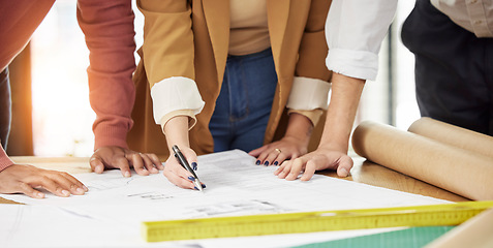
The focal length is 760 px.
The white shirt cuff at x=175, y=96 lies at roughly 2.0 m from the camera.
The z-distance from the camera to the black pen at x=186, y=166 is 1.8 m.
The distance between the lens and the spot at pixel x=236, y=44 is 2.2 m.
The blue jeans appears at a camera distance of 2.3 m.
